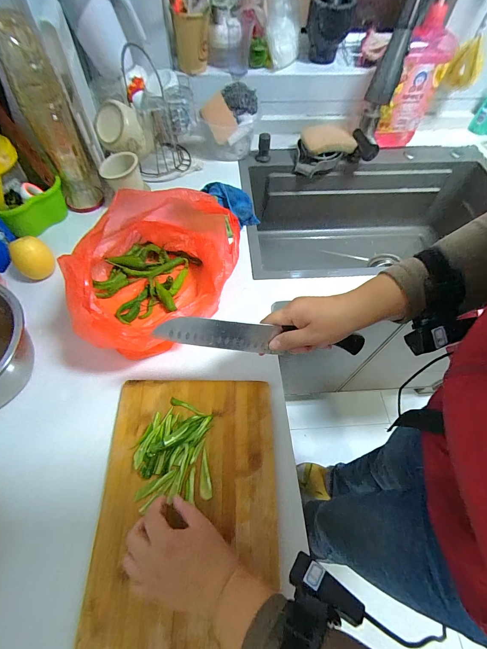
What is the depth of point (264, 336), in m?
0.362
